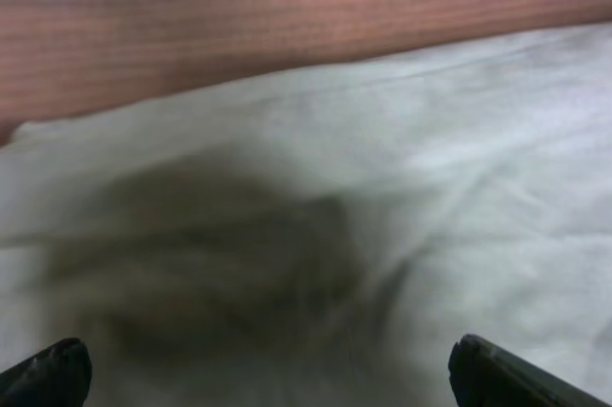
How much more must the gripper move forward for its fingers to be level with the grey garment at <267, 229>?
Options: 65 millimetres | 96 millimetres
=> 65 millimetres
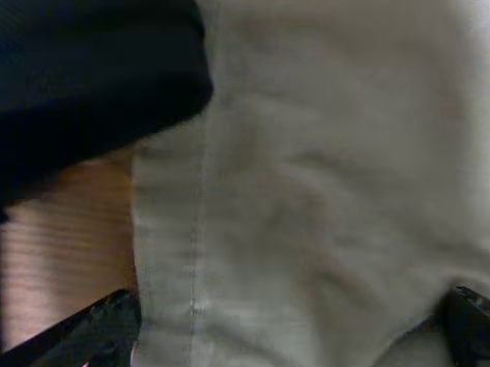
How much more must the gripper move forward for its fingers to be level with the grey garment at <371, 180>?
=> 21 millimetres
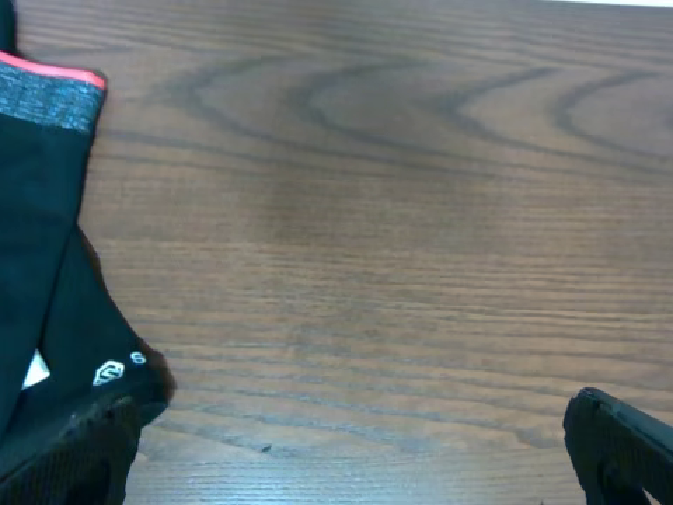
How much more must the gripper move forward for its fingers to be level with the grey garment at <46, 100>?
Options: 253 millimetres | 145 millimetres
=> 253 millimetres
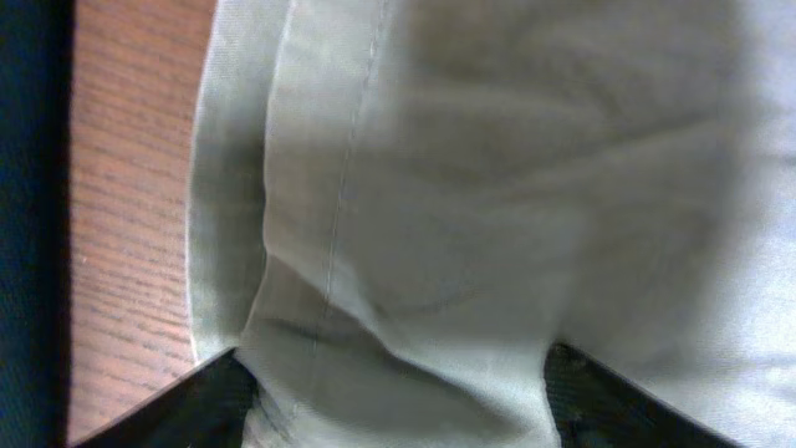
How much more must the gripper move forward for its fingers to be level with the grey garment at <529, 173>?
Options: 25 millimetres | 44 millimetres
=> 25 millimetres
